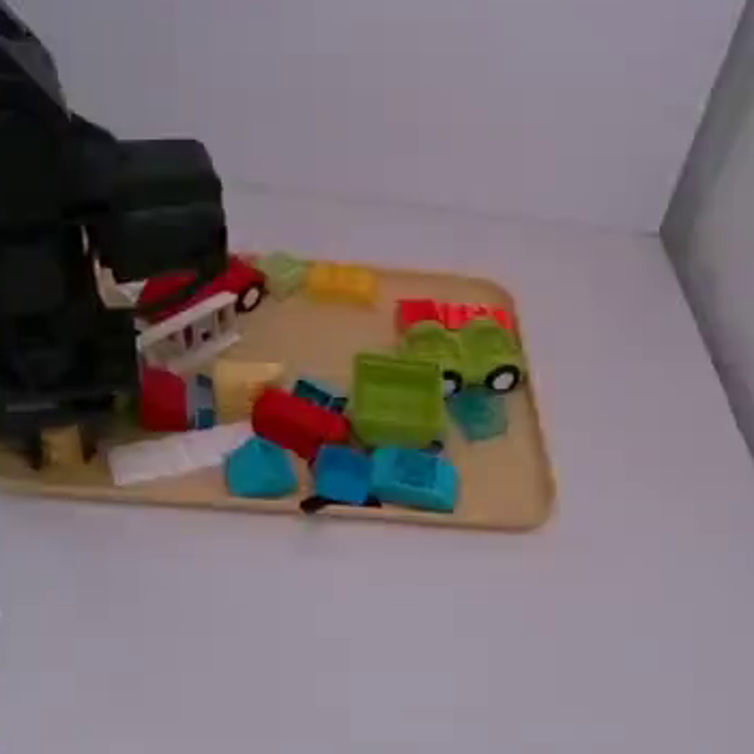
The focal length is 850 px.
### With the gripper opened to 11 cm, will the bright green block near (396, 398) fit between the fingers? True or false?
True

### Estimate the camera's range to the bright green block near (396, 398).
59.7 cm

